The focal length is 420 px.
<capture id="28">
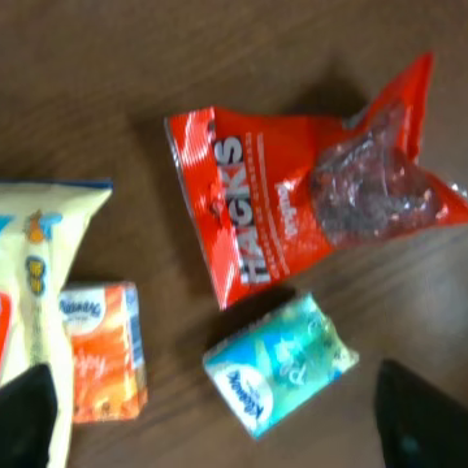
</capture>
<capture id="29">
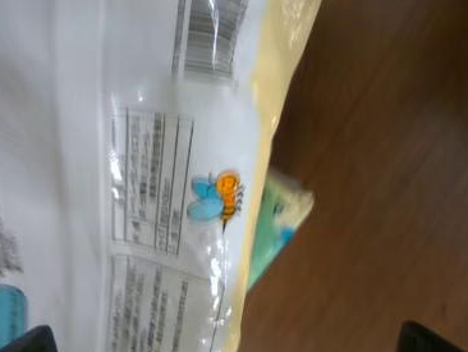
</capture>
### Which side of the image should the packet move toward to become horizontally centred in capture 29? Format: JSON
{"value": "right"}

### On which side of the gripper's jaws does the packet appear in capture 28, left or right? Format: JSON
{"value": "right"}

